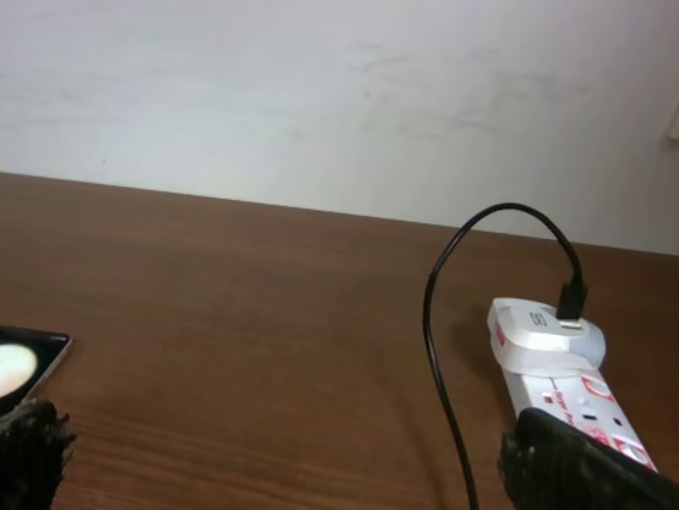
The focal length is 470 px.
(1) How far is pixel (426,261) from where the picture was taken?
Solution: 54.7 cm
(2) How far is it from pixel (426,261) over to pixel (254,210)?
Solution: 23.1 cm
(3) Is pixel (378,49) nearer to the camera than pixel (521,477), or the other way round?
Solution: pixel (521,477)
